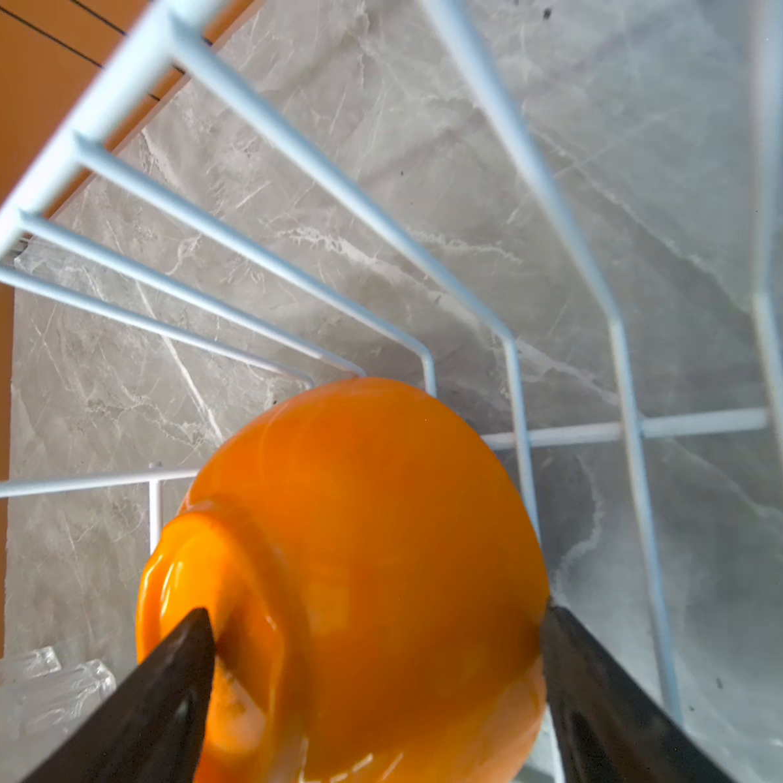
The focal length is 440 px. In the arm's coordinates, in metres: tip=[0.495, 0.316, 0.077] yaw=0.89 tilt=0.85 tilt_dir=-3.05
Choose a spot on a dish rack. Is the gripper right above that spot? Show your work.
Dish rack: pixel (165, 42)
Going straight down, the gripper lands at: (374, 630)
Error right in the picture ~ 0.018 m (as if seen from straight overhead; perspective puts the point's pixel left of the landing spot)
Error up in the picture ~ 0.080 m
Picture right, in the arm's axes = (cos(yaw), sin(yaw)) = (cos(0.89), sin(0.89)) = (0.629, 0.777)
Picture up, in the arm's axes = (-sin(yaw), cos(yaw)) = (-0.777, 0.629)
Move = error right * picture right + error up * picture up = 0.018 * (0.629, 0.777) + 0.080 * (-0.777, 0.629) = (-0.051, 0.064) m
Goal = tip + move = (0.495, 0.316) + (-0.051, 0.064) = (0.444, 0.380) m
Distance to move = sqrt((-0.051)**2 + 0.064**2) = 0.082 m
Lined up (within 0.02 m)? 0.082 >= 0.02, so no
